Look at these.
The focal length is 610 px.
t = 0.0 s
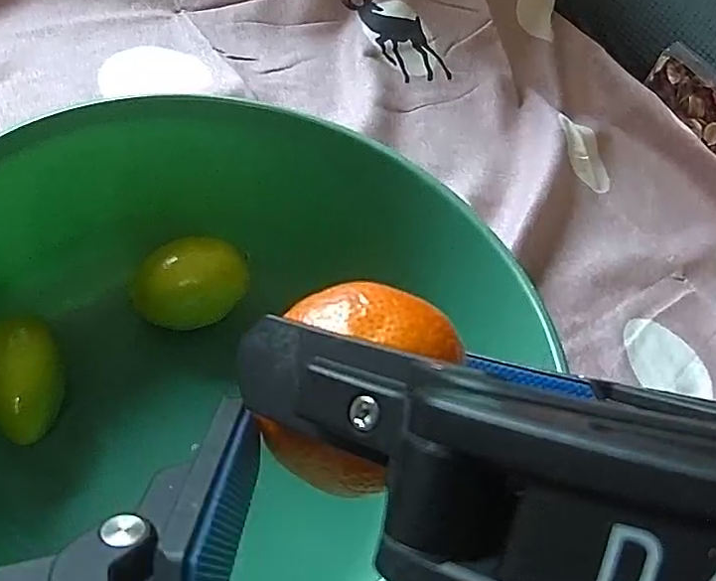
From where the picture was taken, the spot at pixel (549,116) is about 438 millimetres away.
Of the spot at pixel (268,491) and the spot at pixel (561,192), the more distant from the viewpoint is the spot at pixel (561,192).
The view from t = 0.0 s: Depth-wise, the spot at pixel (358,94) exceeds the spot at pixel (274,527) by 179 millimetres.
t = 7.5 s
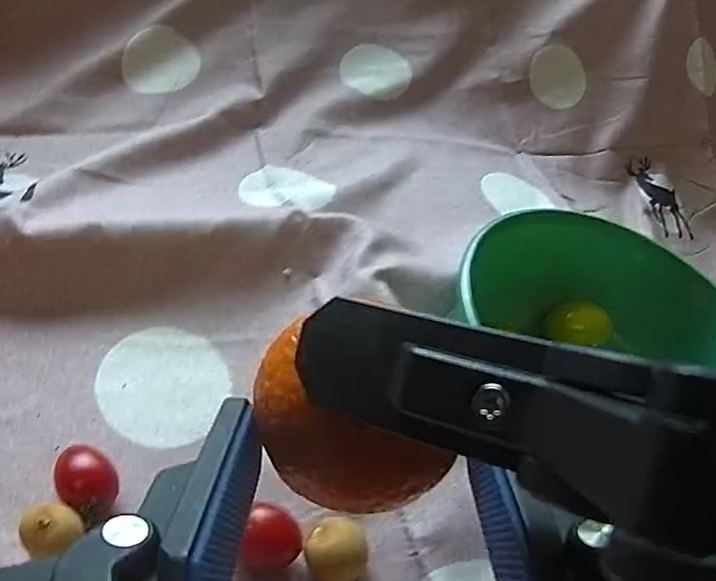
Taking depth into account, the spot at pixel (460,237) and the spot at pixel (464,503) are 226 millimetres apart.
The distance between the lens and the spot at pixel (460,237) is 431 millimetres.
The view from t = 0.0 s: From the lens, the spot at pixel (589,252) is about 366 millimetres away.
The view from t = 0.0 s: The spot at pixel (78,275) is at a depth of 218 millimetres.
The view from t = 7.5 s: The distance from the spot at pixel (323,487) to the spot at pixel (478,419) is 45 millimetres.
